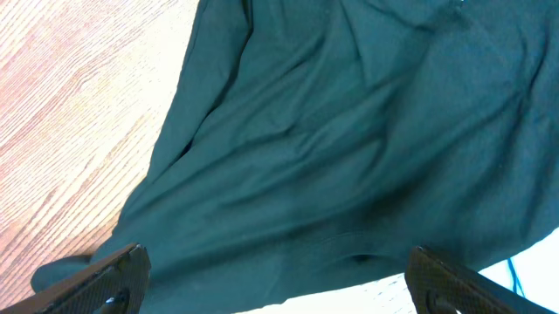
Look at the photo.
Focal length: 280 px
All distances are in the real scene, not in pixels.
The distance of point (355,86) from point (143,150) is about 251 mm.
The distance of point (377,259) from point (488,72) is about 197 mm.
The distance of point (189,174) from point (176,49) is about 146 mm.
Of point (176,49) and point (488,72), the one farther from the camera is point (176,49).
